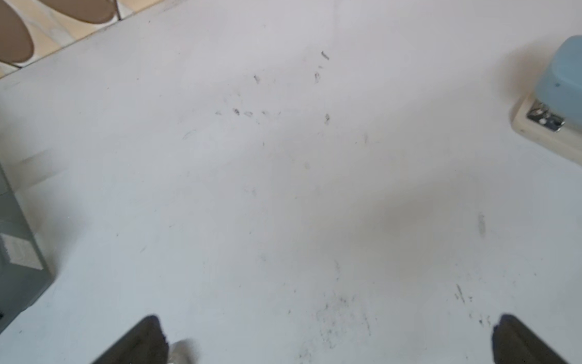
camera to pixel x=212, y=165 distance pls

322 millimetres

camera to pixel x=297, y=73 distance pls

330 millimetres

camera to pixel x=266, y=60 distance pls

350 millimetres

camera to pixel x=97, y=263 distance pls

324 millimetres

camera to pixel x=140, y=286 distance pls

301 millimetres

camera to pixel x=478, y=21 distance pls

282 millimetres

